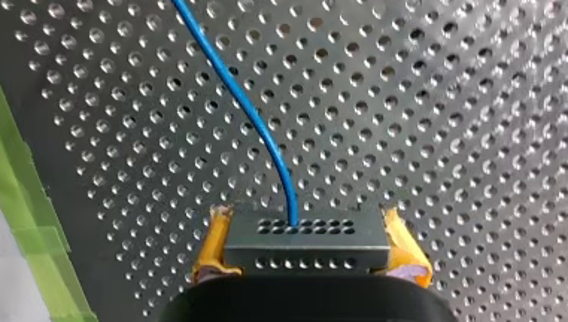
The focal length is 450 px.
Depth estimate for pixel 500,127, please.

300 mm

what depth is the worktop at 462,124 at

300 mm

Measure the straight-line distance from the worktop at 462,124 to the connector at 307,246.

228 mm

